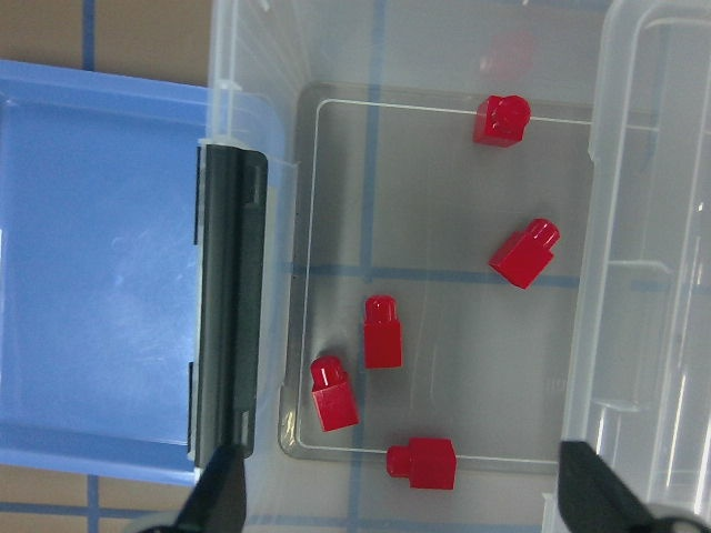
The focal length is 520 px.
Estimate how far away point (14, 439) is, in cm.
44.3
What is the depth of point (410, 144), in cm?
43.4
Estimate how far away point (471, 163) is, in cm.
43.7
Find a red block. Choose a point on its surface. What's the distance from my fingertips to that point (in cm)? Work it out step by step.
Where the fingertips would meet: pixel (398, 453), depth ≈ 16.0 cm
Red block: pixel (524, 254), depth ≈ 41.1 cm
Forward = object depth - fingertip depth = 41.1 - 16.0 = 25.1 cm
Right of the fingertips ≈ 12.0 cm
Down from the fingertips ≈ -6.8 cm
Distance = √(forward² + right² + down²) = √(25.1² + 12.0² + (-6.8)²) = 28.6 cm
